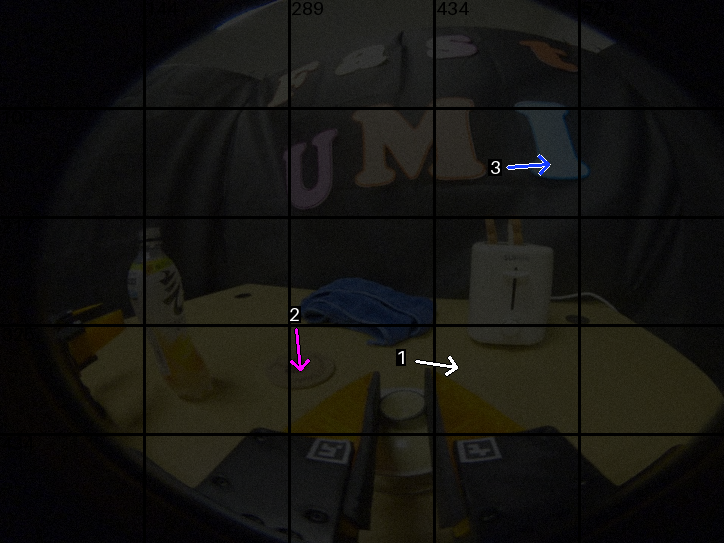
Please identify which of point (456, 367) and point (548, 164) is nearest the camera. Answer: point (456, 367)
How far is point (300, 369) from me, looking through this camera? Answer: approximately 29.2 cm
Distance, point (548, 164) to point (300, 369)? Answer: approximately 76.9 cm
